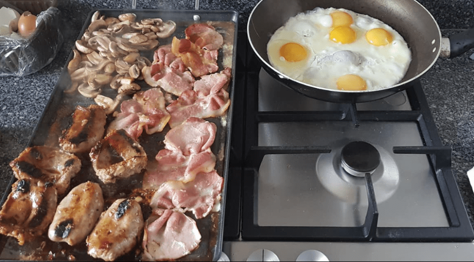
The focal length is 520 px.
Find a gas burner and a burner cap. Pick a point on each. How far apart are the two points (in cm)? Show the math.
Gas burner: pixel (353, 182), depth ≈ 72.1 cm
Burner cap: pixel (360, 158), depth ≈ 70.9 cm
Difference across the image ≈ 3.4 cm
Depth difference = 72.1 − 70.9 = 1.2 cm
Total distance = √(difference across the image² + depth difference²) = √(3.4² + 1.2²) = 3.6 cm
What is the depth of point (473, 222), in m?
0.677
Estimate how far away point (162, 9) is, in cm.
94.6
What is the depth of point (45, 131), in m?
0.764
